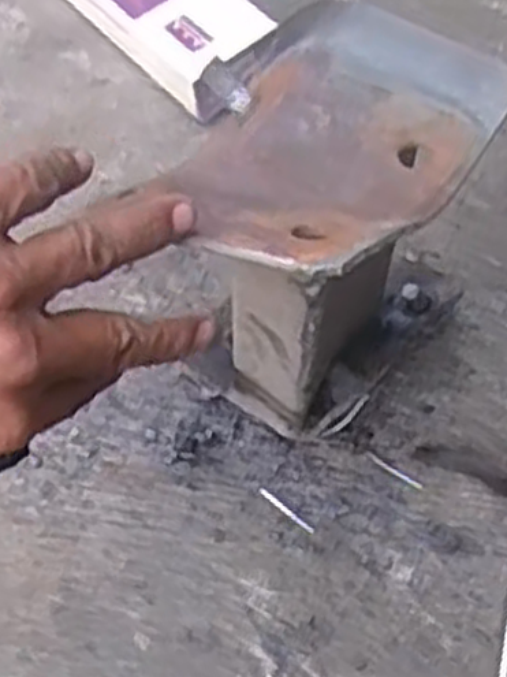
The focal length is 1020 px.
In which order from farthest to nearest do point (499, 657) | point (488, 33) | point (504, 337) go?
1. point (488, 33)
2. point (504, 337)
3. point (499, 657)

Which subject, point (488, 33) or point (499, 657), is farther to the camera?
point (488, 33)

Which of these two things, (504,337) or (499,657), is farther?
(504,337)

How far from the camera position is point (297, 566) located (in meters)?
0.598

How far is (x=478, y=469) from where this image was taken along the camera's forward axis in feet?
2.008

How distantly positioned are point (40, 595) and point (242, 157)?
304mm

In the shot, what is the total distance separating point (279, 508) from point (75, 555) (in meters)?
0.127

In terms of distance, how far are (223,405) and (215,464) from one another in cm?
4.1

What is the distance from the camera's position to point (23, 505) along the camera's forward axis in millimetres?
617

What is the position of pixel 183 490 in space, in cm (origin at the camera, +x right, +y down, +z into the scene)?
(-4.3, 9.4, 62.6)

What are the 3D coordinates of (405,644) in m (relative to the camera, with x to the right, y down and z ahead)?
(0.088, 0.178, 0.575)

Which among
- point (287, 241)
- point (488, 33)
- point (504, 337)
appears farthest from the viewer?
point (488, 33)

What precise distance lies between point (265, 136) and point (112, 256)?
127mm

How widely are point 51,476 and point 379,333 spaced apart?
22.4 cm

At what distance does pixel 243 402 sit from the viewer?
62.5cm

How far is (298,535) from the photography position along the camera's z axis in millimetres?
608

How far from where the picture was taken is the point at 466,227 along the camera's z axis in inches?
28.29

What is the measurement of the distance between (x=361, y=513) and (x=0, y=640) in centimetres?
22.8

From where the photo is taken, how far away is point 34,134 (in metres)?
0.775

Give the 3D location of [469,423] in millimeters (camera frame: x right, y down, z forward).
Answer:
(137, 54, 644)

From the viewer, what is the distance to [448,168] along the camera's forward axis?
42.0 cm

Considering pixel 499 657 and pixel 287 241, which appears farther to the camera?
pixel 499 657

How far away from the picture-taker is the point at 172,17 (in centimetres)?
75.6
